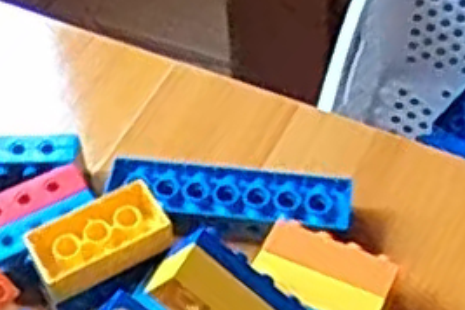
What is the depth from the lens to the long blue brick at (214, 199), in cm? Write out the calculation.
Edge pixels: (104, 187), (353, 209)
Actual size parallel to the image plane ~ 13.1 cm
Size in the image = sqrt((353 - 104)**2 + (209 - 187)**2) = 250 px
Focal length ~ 990 px
Depth = focal length * actual size / size in the image = 990 * 13.1 / 250 = 51.9 cm
